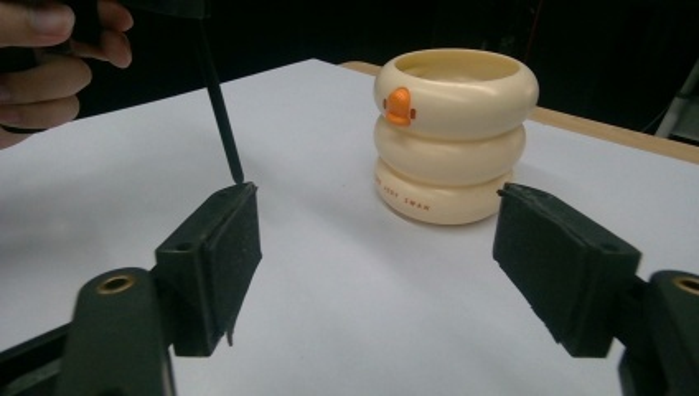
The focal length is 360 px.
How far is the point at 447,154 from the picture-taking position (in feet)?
0.699

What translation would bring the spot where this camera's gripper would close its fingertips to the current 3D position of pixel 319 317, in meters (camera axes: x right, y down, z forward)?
(-0.025, 0.058, 0.080)

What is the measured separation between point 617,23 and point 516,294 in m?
1.544

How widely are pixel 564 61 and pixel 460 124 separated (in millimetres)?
1658

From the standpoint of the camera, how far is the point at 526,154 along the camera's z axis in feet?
1.082

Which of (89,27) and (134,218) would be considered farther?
(134,218)

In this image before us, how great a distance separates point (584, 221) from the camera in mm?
80

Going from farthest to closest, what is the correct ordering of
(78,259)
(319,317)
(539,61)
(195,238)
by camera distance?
1. (539,61)
2. (78,259)
3. (319,317)
4. (195,238)

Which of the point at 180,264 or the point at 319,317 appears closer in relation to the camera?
the point at 180,264

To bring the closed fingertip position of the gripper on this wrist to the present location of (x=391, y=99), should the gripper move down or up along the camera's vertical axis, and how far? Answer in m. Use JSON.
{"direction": "up", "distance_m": 0.064}

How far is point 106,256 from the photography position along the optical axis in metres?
0.235

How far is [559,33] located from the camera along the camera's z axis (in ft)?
5.048

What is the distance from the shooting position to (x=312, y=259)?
0.228 meters

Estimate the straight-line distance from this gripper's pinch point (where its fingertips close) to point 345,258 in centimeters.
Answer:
12.0

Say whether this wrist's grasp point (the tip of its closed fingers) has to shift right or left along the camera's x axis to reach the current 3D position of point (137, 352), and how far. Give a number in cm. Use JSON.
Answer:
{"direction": "left", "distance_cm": 3.9}

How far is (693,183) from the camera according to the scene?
280mm

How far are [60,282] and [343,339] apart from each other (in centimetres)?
17.9

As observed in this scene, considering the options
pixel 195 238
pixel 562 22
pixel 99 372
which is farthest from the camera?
pixel 562 22

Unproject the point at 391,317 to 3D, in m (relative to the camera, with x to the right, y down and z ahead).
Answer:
(0.023, 0.064, 0.191)

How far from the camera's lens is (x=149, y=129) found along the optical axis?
0.402m

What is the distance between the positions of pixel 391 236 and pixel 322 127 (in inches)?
7.53

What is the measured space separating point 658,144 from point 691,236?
0.196 meters

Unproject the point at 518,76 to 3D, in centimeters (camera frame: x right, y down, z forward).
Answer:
(9.7, -6.9, 20.4)

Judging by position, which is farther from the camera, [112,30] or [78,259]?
[78,259]

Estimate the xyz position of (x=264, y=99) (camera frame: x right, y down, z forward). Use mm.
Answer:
(-110, -128, 468)

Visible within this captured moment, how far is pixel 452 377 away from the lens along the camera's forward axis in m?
0.163
